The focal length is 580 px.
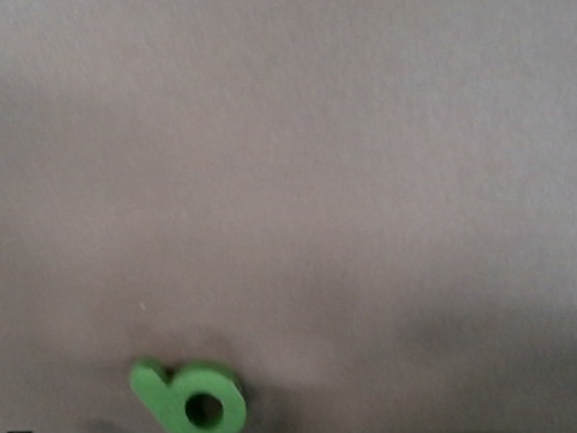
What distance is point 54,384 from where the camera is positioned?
0.517ft

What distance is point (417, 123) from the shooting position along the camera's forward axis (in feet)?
0.52

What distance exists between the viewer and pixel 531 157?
0.539 ft

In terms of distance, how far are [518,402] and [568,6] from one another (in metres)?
0.11

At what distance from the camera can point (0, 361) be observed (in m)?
0.15

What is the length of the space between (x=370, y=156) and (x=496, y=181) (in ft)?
0.12

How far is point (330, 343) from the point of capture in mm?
165

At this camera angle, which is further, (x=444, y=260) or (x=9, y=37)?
(x=444, y=260)

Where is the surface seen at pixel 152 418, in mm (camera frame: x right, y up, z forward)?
(-40, -60, 163)

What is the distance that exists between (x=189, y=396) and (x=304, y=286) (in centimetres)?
4.5

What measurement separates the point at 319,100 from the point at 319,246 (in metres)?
0.04

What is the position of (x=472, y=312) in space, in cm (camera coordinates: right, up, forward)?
(5.2, -2.8, 16.9)

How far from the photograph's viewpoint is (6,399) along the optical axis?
0.16 meters

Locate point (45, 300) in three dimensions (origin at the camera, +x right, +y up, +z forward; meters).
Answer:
(-0.068, -0.023, 0.154)

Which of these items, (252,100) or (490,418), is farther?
(490,418)

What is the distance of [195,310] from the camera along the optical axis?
6.27 inches

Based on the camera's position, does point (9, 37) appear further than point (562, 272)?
No

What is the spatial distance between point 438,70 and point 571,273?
0.227 ft

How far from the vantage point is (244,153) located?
0.15 meters

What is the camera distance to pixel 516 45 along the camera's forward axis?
0.523ft

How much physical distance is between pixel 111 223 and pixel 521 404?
131 mm
